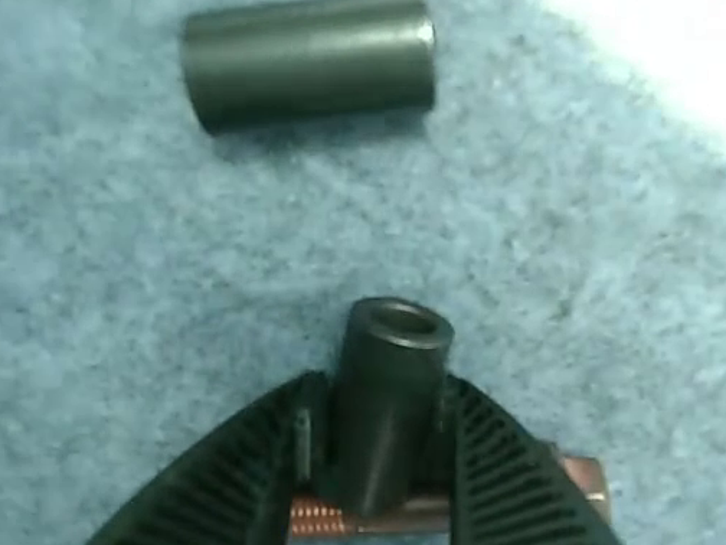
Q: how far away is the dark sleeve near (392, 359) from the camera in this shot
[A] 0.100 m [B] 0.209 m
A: A
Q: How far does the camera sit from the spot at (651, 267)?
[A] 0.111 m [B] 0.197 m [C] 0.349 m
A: A
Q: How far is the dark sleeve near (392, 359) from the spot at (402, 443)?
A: 0.016 m
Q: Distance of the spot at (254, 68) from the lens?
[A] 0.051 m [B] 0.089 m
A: B
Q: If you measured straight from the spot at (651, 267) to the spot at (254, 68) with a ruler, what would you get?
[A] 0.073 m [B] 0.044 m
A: A
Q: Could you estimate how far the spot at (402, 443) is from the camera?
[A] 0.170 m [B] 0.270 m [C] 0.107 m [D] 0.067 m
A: C
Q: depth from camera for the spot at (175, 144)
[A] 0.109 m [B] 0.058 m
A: A
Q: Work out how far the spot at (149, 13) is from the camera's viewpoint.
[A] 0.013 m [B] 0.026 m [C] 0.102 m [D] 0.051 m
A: C
